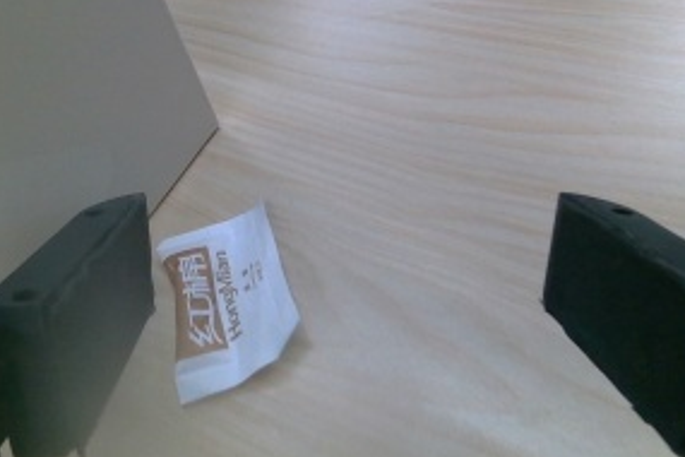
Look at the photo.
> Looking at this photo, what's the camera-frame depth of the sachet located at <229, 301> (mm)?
199
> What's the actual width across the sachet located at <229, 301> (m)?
0.045
